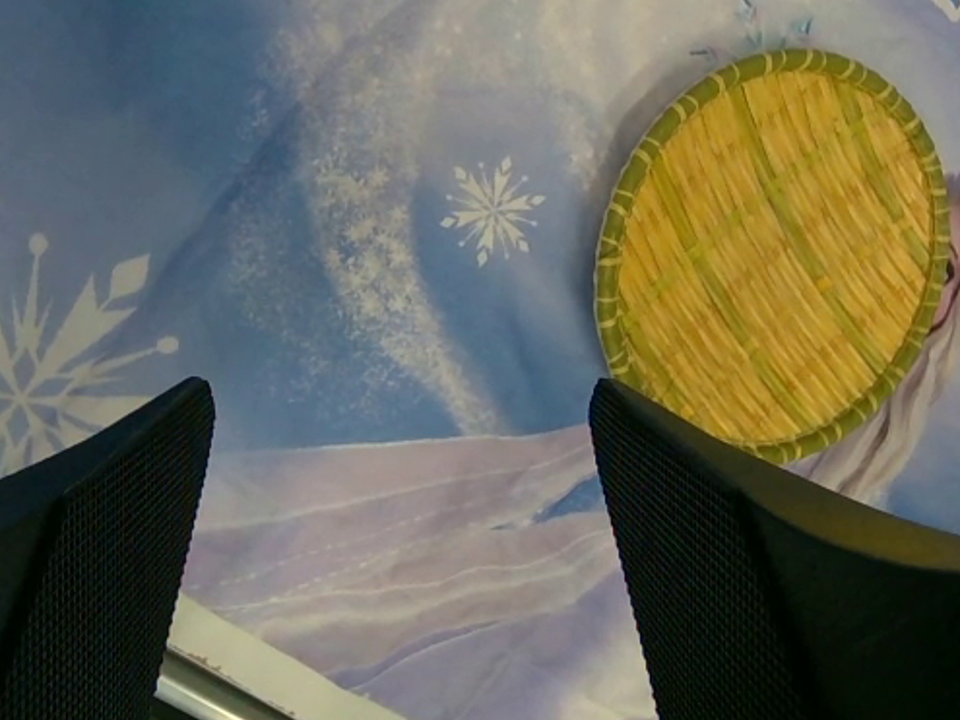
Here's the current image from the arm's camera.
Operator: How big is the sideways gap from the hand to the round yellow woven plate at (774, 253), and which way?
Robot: Right 0.161 m
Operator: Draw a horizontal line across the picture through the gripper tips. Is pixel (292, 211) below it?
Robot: No
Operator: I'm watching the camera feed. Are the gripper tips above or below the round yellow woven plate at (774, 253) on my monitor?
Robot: Below
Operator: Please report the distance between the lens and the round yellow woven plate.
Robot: About 0.331 m
